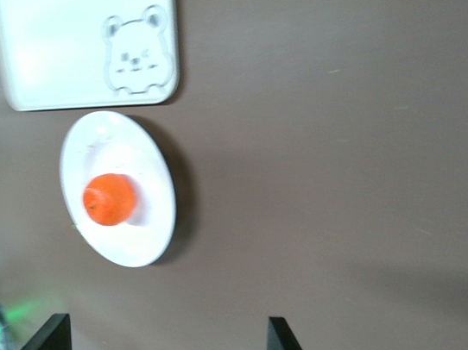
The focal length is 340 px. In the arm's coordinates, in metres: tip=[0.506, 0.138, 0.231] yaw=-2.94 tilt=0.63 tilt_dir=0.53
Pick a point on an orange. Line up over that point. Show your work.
Orange: at (108, 196)
Spot straight below the gripper: (308, 202)
Offset right in the image ~ -0.250 m
Offset up in the image ~ -0.021 m
Image right, in the arm's axes = (cos(yaw), sin(yaw)) = (cos(-2.94), sin(-2.94)) = (-0.980, -0.200)
Image up, in the arm's axes = (-sin(yaw), cos(yaw)) = (0.200, -0.980)
Move = offset right * image right + offset up * image up = -0.250 * (-0.980, -0.200) + (-0.021) * (0.200, -0.980) = (0.241, 0.071) m
Goal = tip + move = (0.506, 0.138) + (0.241, 0.071) = (0.747, 0.209) m
Length of the move = sqrt(0.241**2 + 0.071**2) = 0.251 m
Lined up before moving (within 0.02 m)? 0.251 >= 0.02, so no
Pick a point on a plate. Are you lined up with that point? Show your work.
Plate: at (106, 142)
Spot straight below the gripper: (308, 202)
Offset right in the image ~ -0.294 m
Offset up in the image ~ 0.043 m
Image right, in the arm's axes = (cos(yaw), sin(yaw)) = (cos(-2.94), sin(-2.94)) = (-0.980, -0.200)
Image up, in the arm's axes = (-sin(yaw), cos(yaw)) = (0.200, -0.980)
Move = offset right * image right + offset up * image up = -0.294 * (-0.980, -0.200) + 0.043 * (0.200, -0.980) = (0.297, 0.017) m
Goal = tip + move = (0.506, 0.138) + (0.297, 0.017) = (0.803, 0.155) m
Length of the move = sqrt(0.297**2 + 0.017**2) = 0.297 m
Lined up (within 0.02 m)? 0.297 >= 0.02, so no
